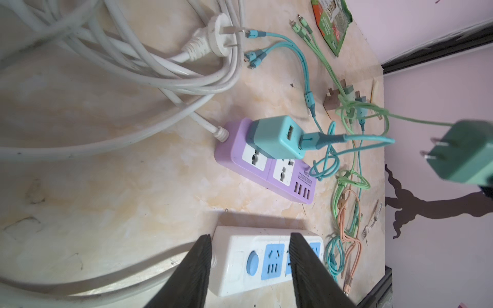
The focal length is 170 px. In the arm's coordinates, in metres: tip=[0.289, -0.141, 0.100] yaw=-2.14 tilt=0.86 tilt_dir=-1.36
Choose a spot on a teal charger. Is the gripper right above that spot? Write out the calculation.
Teal charger: pixel (274, 134)
Going straight down, the gripper lands at: (185, 211)
Gap right in the image ≈ 0.046 m
Gap up in the image ≈ 0.065 m
Image right, in the arm's axes = (cos(yaw), sin(yaw)) = (cos(-2.14), sin(-2.14)) = (-0.539, -0.842)
Image up, in the arm's axes = (-sin(yaw), cos(yaw)) = (0.842, -0.539)
Move = gap right × image right + gap up × image up = 0.046 × (-0.539, -0.842) + 0.065 × (0.842, -0.539) = (0.030, -0.074) m
New position = tip + move = (0.289, -0.141) + (0.030, -0.074) = (0.319, -0.215) m
Distance to move = √(0.030² + (-0.074)²) = 0.080 m
Lined up (within 0.02 m)? 0.080 ≥ 0.02, so no
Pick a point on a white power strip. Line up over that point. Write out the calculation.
White power strip: pixel (250, 264)
Going straight down, the gripper lands at: (185, 211)
Gap right in the image ≈ 0.056 m
Gap up in the image ≈ -0.052 m
Image right, in the arm's axes = (cos(yaw), sin(yaw)) = (cos(-2.14), sin(-2.14)) = (-0.539, -0.842)
Image up, in the arm's axes = (-sin(yaw), cos(yaw)) = (0.842, -0.539)
Move = gap right × image right + gap up × image up = 0.056 × (-0.539, -0.842) + (-0.052) × (0.842, -0.539) = (-0.074, -0.019) m
New position = tip + move = (0.289, -0.141) + (-0.074, -0.019) = (0.215, -0.160) m
Distance to move = √((-0.074)² + (-0.019)²) = 0.076 m
Lined up to begin with (within 0.02 m)? 0.076 ≥ 0.02, so no
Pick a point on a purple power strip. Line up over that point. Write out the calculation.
Purple power strip: pixel (300, 190)
Going straight down, the gripper lands at: (185, 211)
Gap right in the image ≈ 0.145 m
Gap up in the image ≈ 0.007 m
Image right, in the arm's axes = (cos(yaw), sin(yaw)) = (cos(-2.14), sin(-2.14)) = (-0.539, -0.842)
Image up, in the arm's axes = (-sin(yaw), cos(yaw)) = (0.842, -0.539)
Move = gap right × image right + gap up × image up = 0.145 × (-0.539, -0.842) + 0.007 × (0.842, -0.539) = (-0.072, -0.126) m
New position = tip + move = (0.289, -0.141) + (-0.072, -0.126) = (0.217, -0.267) m
Distance to move = √((-0.072)² + (-0.126)²) = 0.145 m
Lined up to begin with (within 0.02 m)? 0.145 ≥ 0.02, so no
